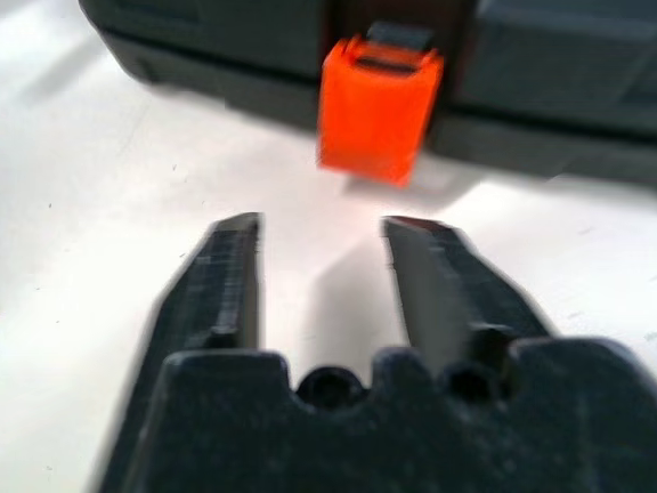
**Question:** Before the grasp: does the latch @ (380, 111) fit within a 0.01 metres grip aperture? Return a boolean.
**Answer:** False

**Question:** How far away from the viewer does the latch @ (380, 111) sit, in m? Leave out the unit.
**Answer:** 0.11

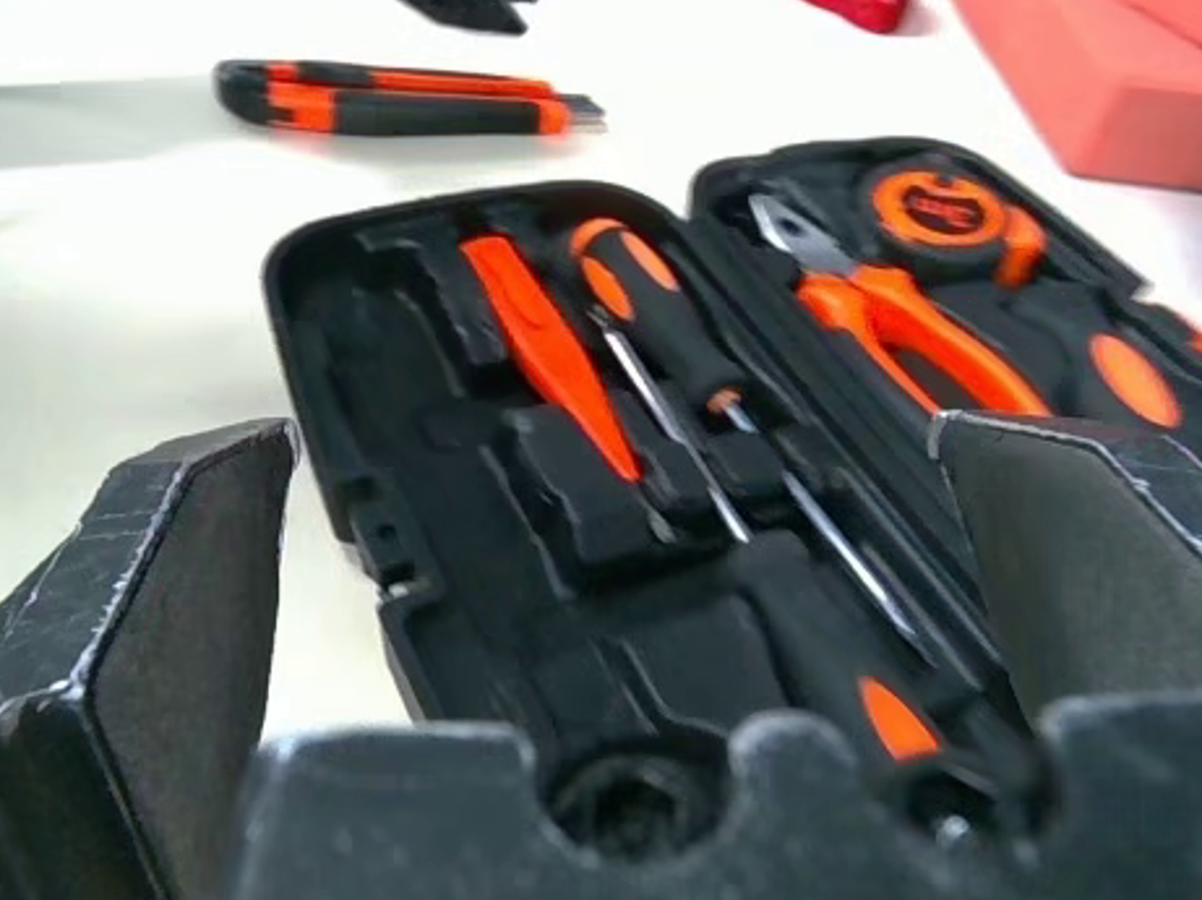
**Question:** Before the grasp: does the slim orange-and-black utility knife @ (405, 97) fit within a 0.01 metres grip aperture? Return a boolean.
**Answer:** False

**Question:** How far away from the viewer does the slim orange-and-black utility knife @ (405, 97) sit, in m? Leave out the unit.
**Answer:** 0.40

